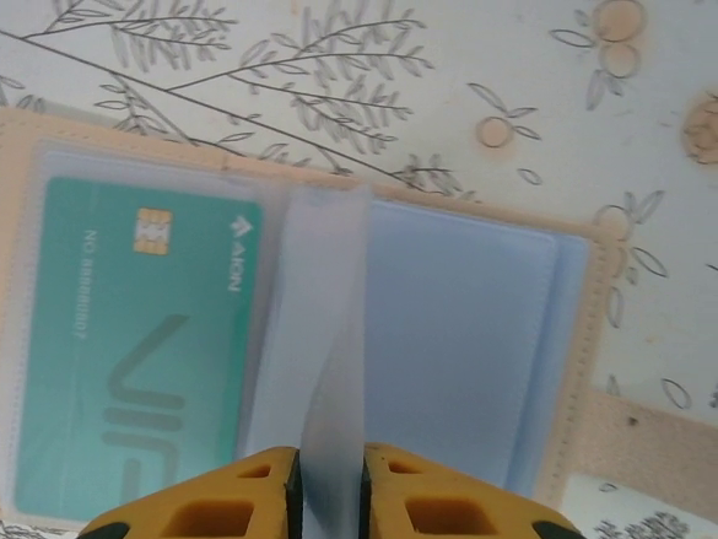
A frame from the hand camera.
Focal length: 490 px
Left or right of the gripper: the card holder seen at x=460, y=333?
right

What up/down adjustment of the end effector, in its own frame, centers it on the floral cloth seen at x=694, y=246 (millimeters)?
28 up

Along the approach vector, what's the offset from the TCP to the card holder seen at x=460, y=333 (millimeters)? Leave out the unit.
40

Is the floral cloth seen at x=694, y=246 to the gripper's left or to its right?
right

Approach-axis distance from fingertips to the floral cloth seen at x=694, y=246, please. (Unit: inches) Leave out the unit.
1.9

